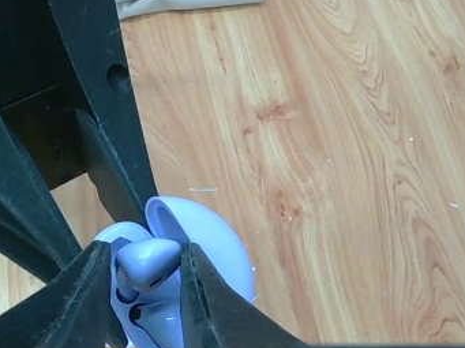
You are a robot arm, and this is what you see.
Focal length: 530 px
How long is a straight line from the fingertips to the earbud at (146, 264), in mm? 3 millimeters
